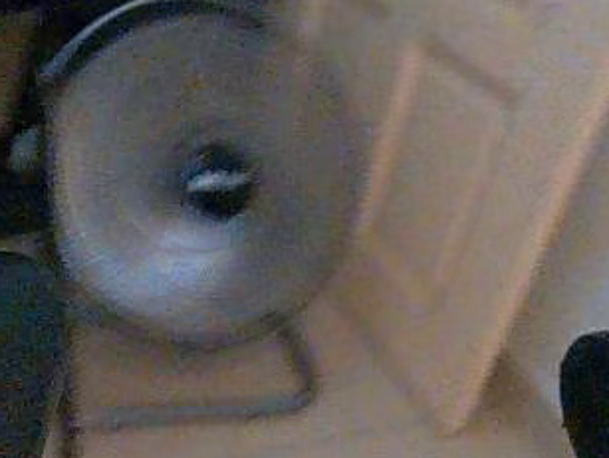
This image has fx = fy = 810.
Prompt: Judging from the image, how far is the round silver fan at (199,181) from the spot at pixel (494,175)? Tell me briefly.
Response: Straight line: 37.0 cm.

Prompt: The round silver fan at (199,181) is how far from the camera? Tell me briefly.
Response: Around 94.0 cm.

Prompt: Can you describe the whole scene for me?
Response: This is a blurry, tilted indoor view. A large round grey object with a dark centre and a bent tubular stand fills the left side, and a light brown panelled door is on the right. Dark shapes show at the left and lower right edges.

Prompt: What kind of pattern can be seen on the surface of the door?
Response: It has a rectangular panel outlined by raised or recessed edges.

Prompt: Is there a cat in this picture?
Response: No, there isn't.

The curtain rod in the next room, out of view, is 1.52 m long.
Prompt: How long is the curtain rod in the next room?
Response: 1.52 m

